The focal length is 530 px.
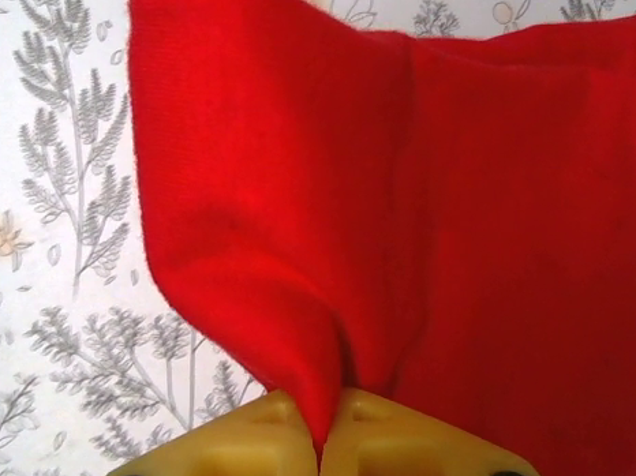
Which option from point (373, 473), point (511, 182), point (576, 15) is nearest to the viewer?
point (373, 473)

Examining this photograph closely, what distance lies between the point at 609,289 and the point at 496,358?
49mm

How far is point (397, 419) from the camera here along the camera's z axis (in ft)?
0.257

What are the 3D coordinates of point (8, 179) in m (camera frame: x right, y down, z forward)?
(-0.102, -0.019, 0.173)

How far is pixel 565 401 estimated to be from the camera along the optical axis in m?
0.178

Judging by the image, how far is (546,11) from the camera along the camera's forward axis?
0.203 metres

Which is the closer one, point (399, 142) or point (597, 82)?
point (399, 142)

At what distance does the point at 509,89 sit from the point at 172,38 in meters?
0.130

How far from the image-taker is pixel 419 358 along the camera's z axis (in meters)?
0.160

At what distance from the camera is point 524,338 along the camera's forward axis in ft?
0.576

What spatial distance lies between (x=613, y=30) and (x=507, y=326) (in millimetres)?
119

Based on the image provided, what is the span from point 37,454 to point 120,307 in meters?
0.054

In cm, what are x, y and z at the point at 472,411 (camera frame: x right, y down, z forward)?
(4.7, 5.3, 16.6)

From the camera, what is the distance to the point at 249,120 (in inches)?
3.24

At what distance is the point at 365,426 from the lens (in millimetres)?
77

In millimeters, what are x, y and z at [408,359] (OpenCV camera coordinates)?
(27, 36, 159)

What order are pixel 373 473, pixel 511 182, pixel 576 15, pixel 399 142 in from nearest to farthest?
pixel 373 473
pixel 399 142
pixel 511 182
pixel 576 15

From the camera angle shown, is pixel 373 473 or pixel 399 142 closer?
pixel 373 473

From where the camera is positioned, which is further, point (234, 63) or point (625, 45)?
point (625, 45)

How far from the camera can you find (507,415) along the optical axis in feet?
0.562

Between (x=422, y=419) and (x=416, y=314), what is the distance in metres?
0.084

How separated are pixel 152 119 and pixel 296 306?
37mm

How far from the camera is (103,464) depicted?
0.583ft
